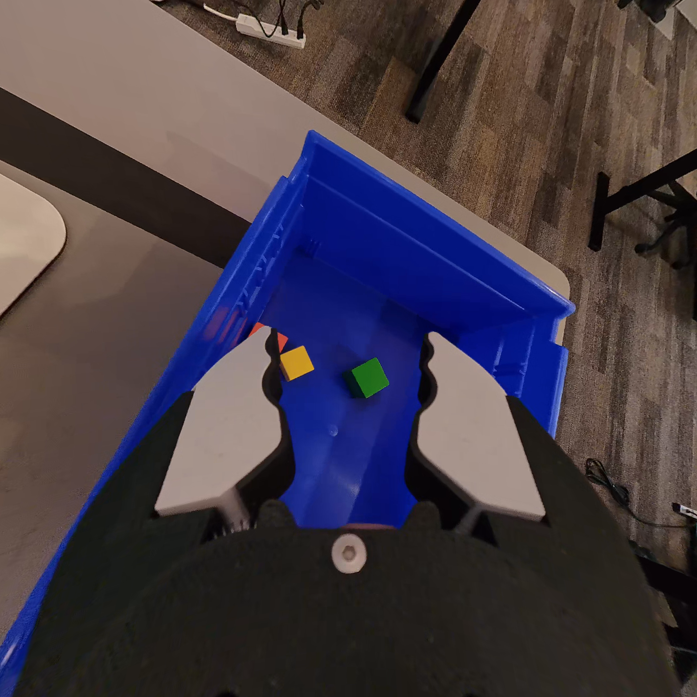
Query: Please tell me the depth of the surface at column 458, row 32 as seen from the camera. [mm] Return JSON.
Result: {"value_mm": 1239}
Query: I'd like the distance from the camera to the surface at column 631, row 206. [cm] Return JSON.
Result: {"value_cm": 192.1}
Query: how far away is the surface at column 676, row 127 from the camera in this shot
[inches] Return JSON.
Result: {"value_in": 90.6}
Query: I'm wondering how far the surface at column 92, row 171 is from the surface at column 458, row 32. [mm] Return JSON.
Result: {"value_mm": 1714}
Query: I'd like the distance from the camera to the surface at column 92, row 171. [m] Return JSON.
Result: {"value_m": 0.214}
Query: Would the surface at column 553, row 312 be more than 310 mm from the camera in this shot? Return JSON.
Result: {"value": false}
